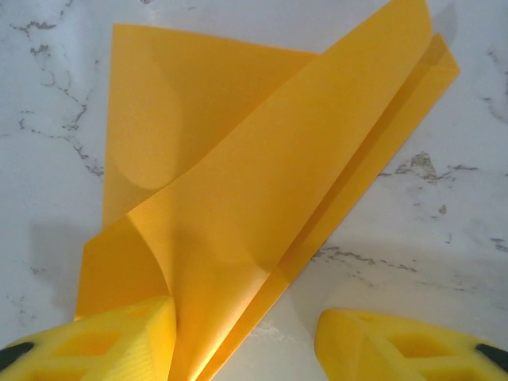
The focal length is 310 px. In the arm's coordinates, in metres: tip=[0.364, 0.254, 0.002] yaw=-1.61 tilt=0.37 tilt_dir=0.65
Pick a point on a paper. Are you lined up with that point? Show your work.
Paper: at (246, 147)
Where the gripper would land: (255, 313)
Offset right in the image ≈ -0.001 m
Offset up in the image ≈ 0.050 m
Image right, in the arm's axes = (cos(yaw), sin(yaw)) = (cos(-1.61), sin(-1.61)) = (-0.039, -0.999)
Image up, in the arm's axes = (-sin(yaw), cos(yaw)) = (0.999, -0.039)
Move = offset right × image right + offset up × image up = -0.001 × (-0.039, -0.999) + 0.050 × (0.999, -0.039) = (0.050, -0.001) m
Target = tip + move = (0.364, 0.254) + (0.050, -0.001) = (0.414, 0.253) m
Distance to move = √(0.050² + (-0.001)²) = 0.050 m
Lined up (within 0.02 m)? 0.050 ≥ 0.02, so no
